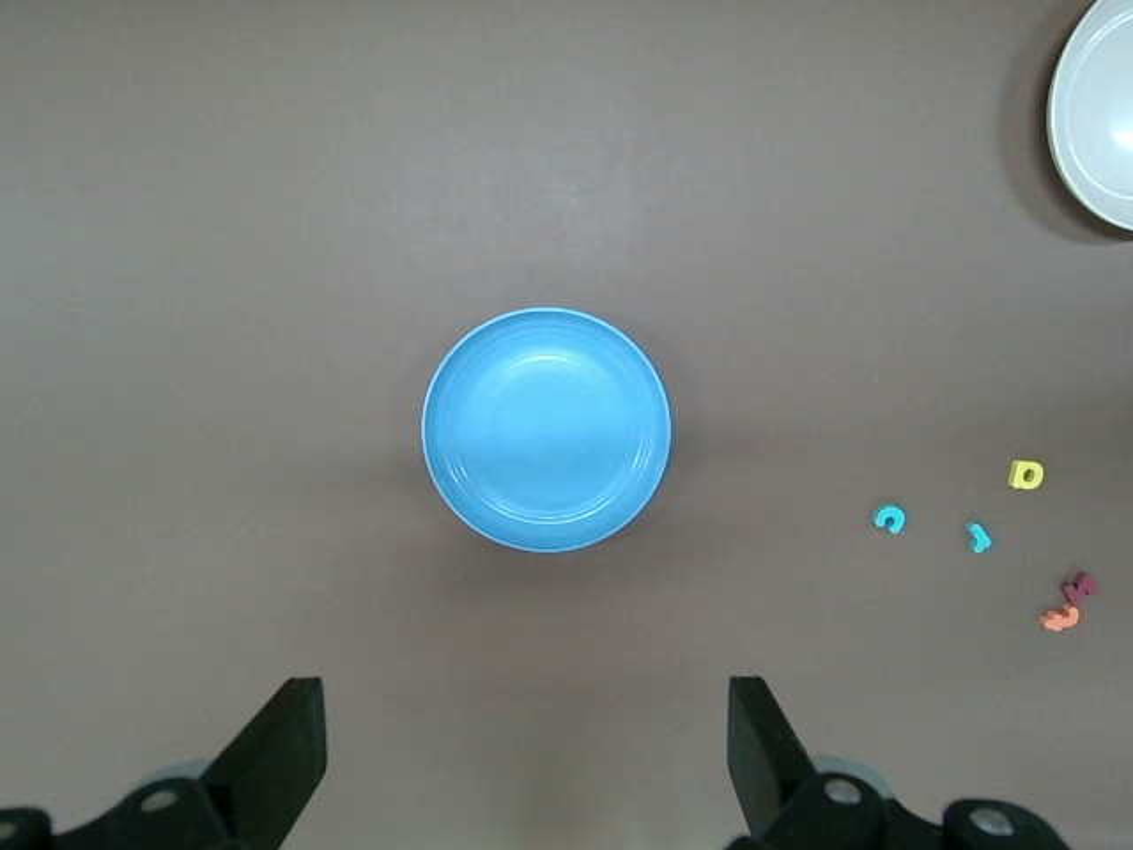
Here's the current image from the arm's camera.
From the image, the width of the blue plate is estimated at 7.7 in.
The blue plate sits 22.1 in from the camera.
